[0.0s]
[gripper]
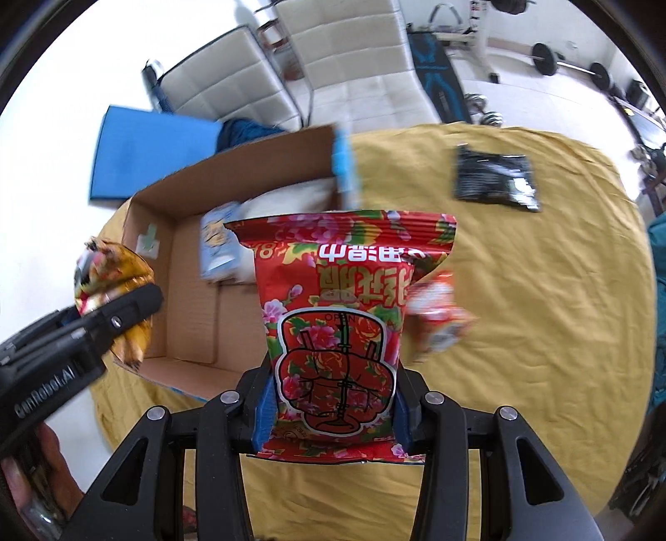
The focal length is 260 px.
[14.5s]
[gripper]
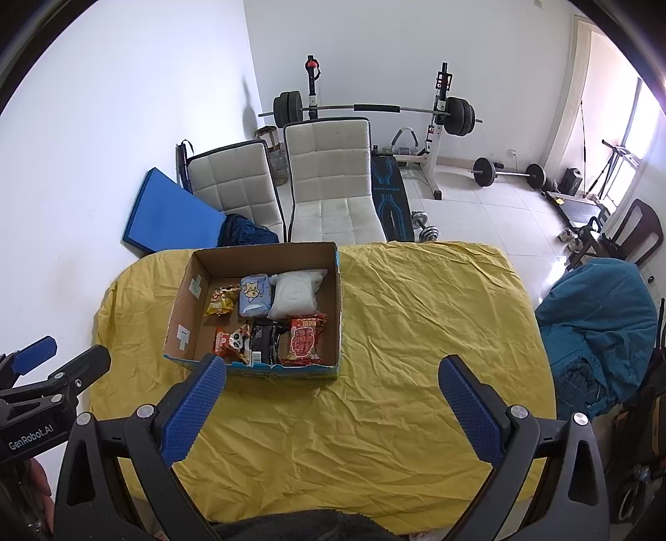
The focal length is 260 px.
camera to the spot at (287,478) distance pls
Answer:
~13.7 in
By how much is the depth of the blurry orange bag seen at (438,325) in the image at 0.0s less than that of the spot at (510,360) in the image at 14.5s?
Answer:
8.8 in
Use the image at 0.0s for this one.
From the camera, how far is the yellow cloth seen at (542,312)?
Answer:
~8.4 in
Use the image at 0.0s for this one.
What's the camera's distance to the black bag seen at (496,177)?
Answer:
~9.8 in
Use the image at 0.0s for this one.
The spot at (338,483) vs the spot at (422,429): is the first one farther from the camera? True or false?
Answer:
true
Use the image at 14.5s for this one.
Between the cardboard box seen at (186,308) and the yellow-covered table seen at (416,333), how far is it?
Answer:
~19.2 in
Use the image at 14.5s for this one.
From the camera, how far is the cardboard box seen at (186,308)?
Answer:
~18.7 in
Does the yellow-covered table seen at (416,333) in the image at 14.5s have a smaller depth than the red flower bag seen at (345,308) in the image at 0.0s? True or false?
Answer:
false
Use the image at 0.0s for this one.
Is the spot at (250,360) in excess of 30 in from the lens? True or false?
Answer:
false
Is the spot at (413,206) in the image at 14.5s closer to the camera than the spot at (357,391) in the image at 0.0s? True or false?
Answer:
false
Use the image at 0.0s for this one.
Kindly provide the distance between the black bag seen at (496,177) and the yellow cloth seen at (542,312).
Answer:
~6.7 in
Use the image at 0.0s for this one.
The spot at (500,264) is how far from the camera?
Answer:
~9.5 in
